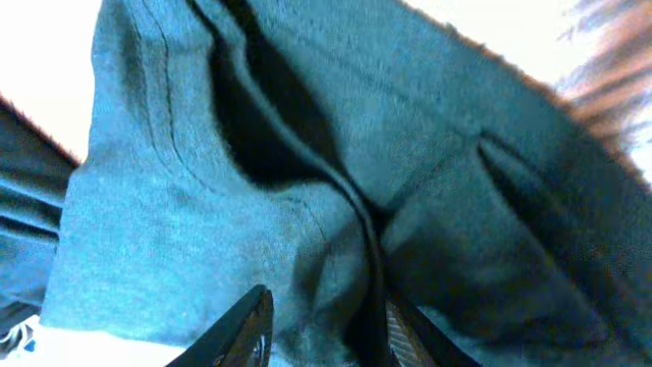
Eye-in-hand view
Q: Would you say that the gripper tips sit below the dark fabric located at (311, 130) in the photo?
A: Yes.
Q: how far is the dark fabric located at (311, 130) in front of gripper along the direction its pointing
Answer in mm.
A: 25 mm.
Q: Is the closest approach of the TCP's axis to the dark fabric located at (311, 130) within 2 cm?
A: No.
